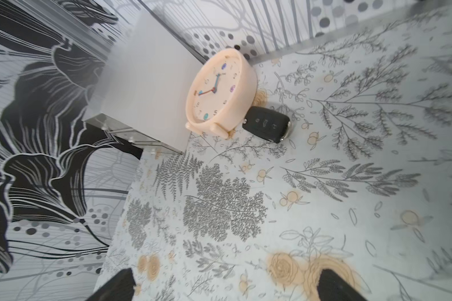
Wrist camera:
gripper aperture needed for the black car key seen at column 267, row 123? Reply in plain English.
Answer:
The black car key seen at column 267, row 123 is approximately 1.3 inches in width.
Which one's nearer, the peach clock seen at column 223, row 88 or the black car key seen at column 267, row 123? Reply in plain English.
Answer:
Between the peach clock seen at column 223, row 88 and the black car key seen at column 267, row 123, the lens is nearest to the black car key.
Straight-line distance, the black car key seen at column 267, row 123 to the peach clock seen at column 223, row 88? Reply in plain English.
Answer:
Measured point to point, the black car key seen at column 267, row 123 and the peach clock seen at column 223, row 88 are 4.1 inches apart.
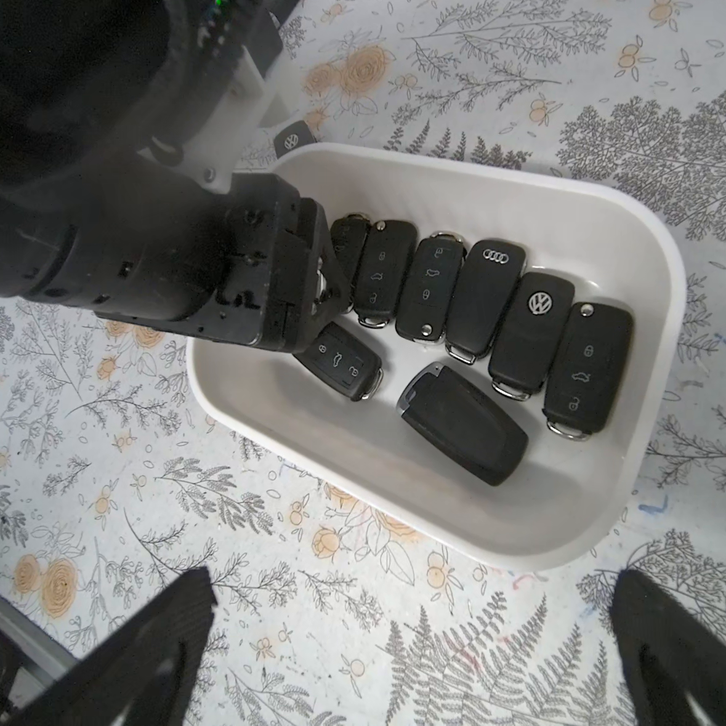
Which one's nearer, the black car key seen at column 443, row 406 or the shallow white rectangular storage box seen at column 599, row 229? Reply in plain English.
Answer:
Between the black car key seen at column 443, row 406 and the shallow white rectangular storage box seen at column 599, row 229, the lens is nearest to the shallow white rectangular storage box.
Straight-line distance, the shallow white rectangular storage box seen at column 599, row 229 to the black car key seen at column 443, row 406? Reply in plain English.
Answer:
Measured point to point, the shallow white rectangular storage box seen at column 599, row 229 and the black car key seen at column 443, row 406 are 4.6 inches apart.
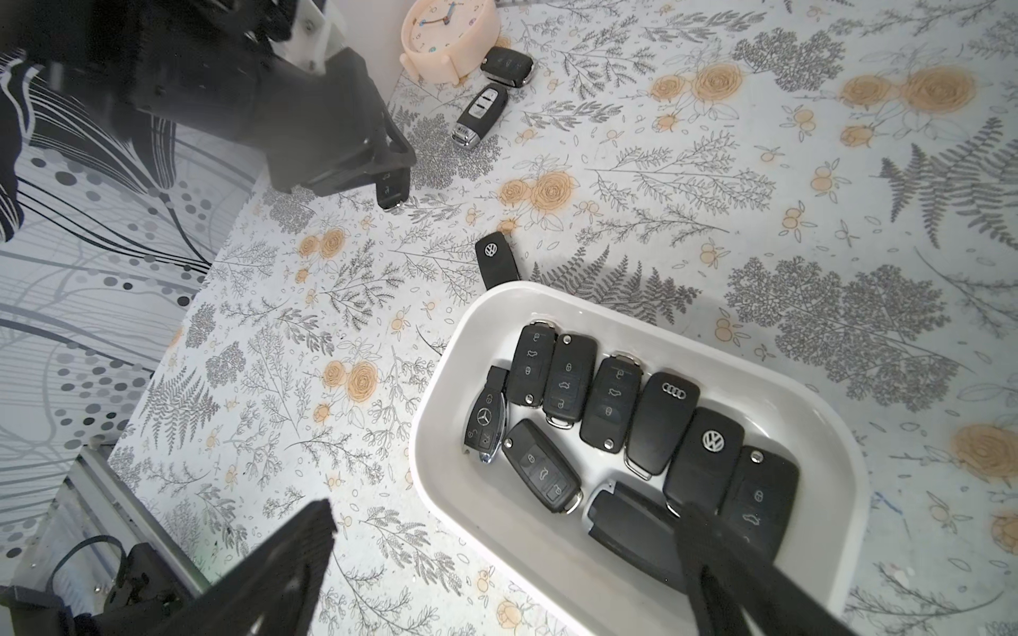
Straight-line distance, the car key seen at column 535, row 458 to the shallow white rectangular storage box seen at column 535, row 544? Reply in plain English.
Answer:
Measured point to point, the car key seen at column 535, row 458 and the shallow white rectangular storage box seen at column 535, row 544 are 2.1 inches apart.
